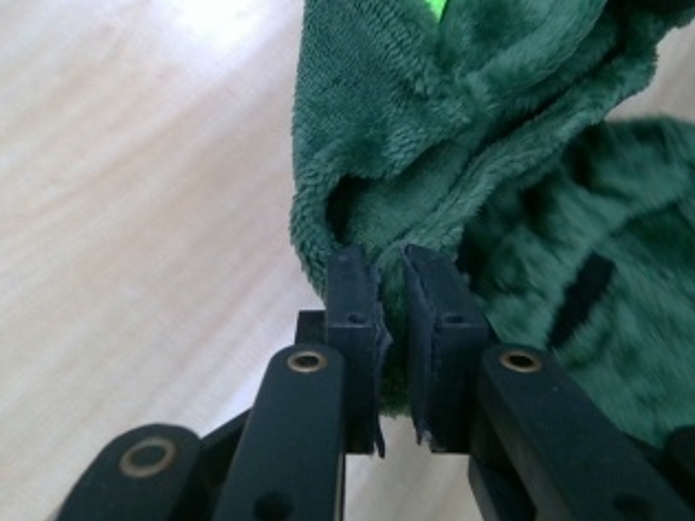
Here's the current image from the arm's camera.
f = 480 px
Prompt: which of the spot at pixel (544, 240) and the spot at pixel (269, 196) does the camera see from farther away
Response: the spot at pixel (269, 196)

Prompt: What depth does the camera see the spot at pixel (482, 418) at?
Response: 3 inches

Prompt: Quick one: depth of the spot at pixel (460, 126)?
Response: 4 inches

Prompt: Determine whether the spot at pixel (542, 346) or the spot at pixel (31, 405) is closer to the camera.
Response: the spot at pixel (542, 346)

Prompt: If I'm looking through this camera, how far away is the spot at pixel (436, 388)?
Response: 3 inches

